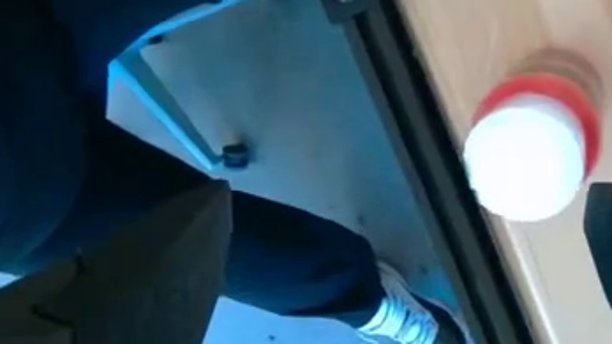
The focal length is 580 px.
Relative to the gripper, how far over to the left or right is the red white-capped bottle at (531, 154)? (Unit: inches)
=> Maybe 1.1 inches right.
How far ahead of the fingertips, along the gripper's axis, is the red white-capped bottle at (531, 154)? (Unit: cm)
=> The red white-capped bottle at (531, 154): 2.1 centimeters.
